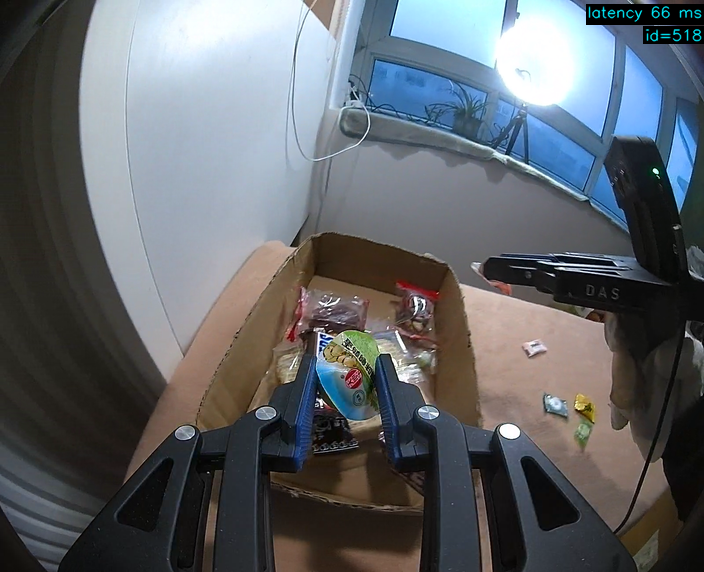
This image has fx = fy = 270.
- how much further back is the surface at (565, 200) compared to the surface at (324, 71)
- 16.2 cm
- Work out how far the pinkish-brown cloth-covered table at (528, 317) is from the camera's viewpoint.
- 35.9 cm
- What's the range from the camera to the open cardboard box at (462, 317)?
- 23.5 cm
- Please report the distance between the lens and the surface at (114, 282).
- 12.0 cm
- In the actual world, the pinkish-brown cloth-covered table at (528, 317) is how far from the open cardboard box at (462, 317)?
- 22.0 cm
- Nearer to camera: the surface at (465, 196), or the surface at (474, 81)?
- the surface at (465, 196)
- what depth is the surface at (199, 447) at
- 6.2 cm
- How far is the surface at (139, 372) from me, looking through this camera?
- 17.8 cm
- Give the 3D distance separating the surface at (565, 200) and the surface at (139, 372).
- 105.7 cm
